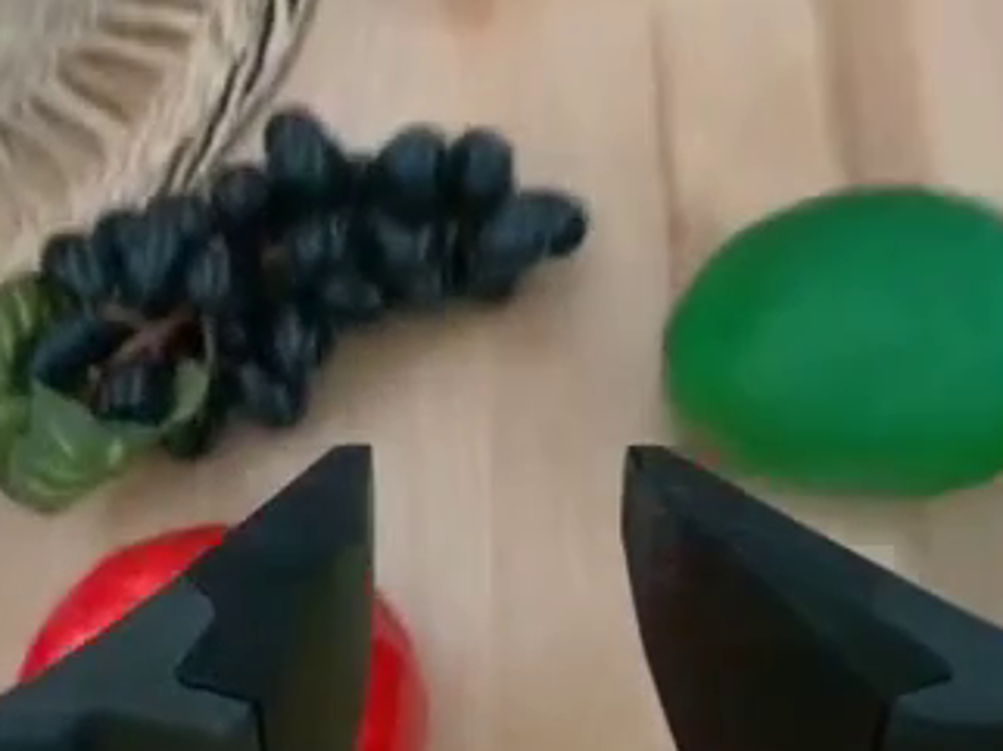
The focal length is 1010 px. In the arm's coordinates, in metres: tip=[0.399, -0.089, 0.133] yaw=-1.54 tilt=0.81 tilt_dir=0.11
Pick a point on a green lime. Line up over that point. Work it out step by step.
Green lime: at (879, 341)
Spot straight below the gripper: (500, 661)
Offset right in the image: about 0.074 m
Offset up in the image: about 0.049 m
Image right, in the arm's axes = (cos(yaw), sin(yaw)) = (cos(-1.54), sin(-1.54)) = (0.031, -1.000)
Image up, in the arm's axes = (-sin(yaw), cos(yaw)) = (1.000, 0.031)
Move = offset right * image right + offset up * image up = 0.074 * (0.031, -1.000) + 0.049 * (1.000, 0.031) = (0.051, -0.072) m
Target = tip + move = (0.399, -0.089) + (0.051, -0.072) = (0.450, -0.161) m
Distance to move = sqrt(0.051^2 + (-0.072)^2) = 0.088 m
Lined up already (within 0.02 m)? 0.088 >= 0.02, so no
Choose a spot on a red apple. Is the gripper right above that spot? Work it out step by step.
Red apple: at (387, 740)
Spot straight below the gripper: (500, 661)
Offset right in the image: about -0.021 m
Offset up in the image: about -0.019 m
Image right, in the arm's axes = (cos(yaw), sin(yaw)) = (cos(-1.54), sin(-1.54)) = (0.031, -1.000)
Image up, in the arm's axes = (-sin(yaw), cos(yaw)) = (1.000, 0.031)
Move = offset right * image right + offset up * image up = -0.021 * (0.031, -1.000) + (-0.019) * (1.000, 0.031) = (-0.020, 0.020) m
Target = tip + move = (0.399, -0.089) + (-0.020, 0.020) = (0.379, -0.069) m
Distance to move = sqrt((-0.020)^2 + 0.020^2) = 0.028 m
Lined up (within 0.02 m)? 0.028 >= 0.02, so no
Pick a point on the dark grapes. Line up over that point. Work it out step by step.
Dark grapes: at (288, 282)
Spot straight below the gripper: (500, 661)
Offset right in the image: about -0.047 m
Offset up in the image: about 0.084 m
Image right, in the arm's axes = (cos(yaw), sin(yaw)) = (cos(-1.54), sin(-1.54)) = (0.031, -1.000)
Image up, in the arm's axes = (-sin(yaw), cos(yaw)) = (1.000, 0.031)
Move = offset right * image right + offset up * image up = -0.047 * (0.031, -1.000) + 0.084 * (1.000, 0.031) = (0.083, 0.050) m
Target = tip + move = (0.399, -0.089) + (0.083, 0.050) = (0.482, -0.039) m
Distance to move = sqrt(0.083^2 + 0.050^2) = 0.097 m
Lined up already (within 0.02 m)? 0.097 >= 0.02, so no
